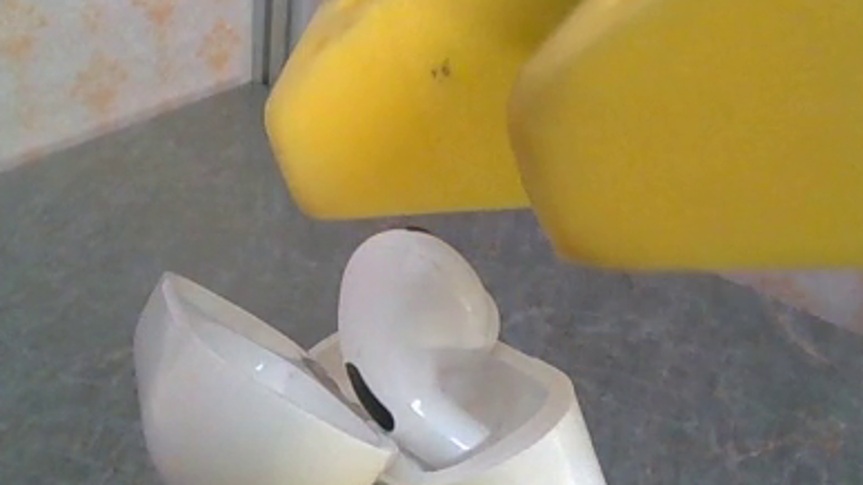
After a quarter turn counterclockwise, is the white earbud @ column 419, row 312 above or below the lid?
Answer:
above
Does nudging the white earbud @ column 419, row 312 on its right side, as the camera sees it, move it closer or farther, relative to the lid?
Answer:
closer
